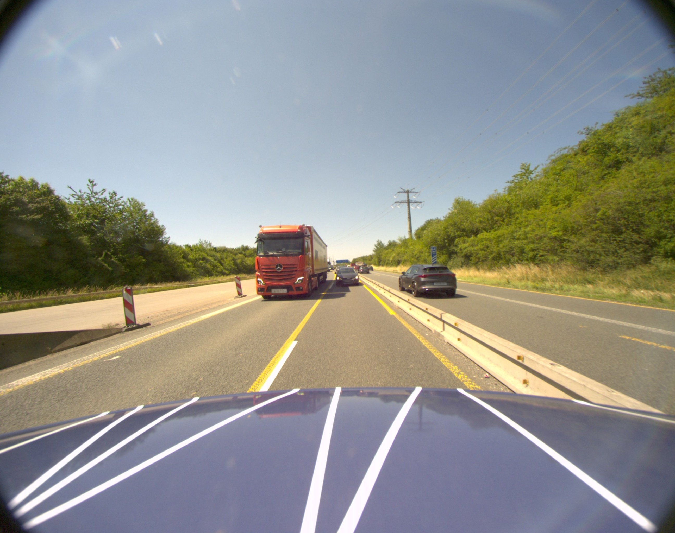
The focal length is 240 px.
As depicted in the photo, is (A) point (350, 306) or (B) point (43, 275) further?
(B) point (43, 275)

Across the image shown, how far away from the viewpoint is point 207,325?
24.2 ft

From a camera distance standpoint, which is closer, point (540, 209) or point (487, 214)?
point (540, 209)

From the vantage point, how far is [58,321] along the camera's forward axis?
11202mm

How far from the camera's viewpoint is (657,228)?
9.80 metres

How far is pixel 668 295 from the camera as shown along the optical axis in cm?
806

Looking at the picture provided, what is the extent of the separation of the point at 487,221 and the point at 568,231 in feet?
33.8

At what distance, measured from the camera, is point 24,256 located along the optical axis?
77.2 ft

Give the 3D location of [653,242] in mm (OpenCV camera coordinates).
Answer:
(13135, -1089, 9889)

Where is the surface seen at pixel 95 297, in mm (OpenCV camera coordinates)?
(-23181, 2734, 22606)

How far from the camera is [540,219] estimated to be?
56.0 feet

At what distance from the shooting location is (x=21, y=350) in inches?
173

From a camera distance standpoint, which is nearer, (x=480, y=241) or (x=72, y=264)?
(x=480, y=241)

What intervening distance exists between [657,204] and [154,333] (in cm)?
1907

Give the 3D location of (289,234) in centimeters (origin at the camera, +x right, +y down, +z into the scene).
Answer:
(-239, -167, 1137)

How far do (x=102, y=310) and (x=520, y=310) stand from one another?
20.9m

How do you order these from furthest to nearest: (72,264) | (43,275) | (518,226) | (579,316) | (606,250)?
(72,264) → (43,275) → (518,226) → (606,250) → (579,316)

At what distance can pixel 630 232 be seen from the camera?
10.9 metres

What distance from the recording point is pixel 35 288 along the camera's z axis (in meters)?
22.2

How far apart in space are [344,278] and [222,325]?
12.2 m

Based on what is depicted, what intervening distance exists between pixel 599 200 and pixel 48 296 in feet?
125

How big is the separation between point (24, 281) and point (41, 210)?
7321mm

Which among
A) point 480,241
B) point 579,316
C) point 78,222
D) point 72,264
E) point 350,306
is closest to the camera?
point 579,316
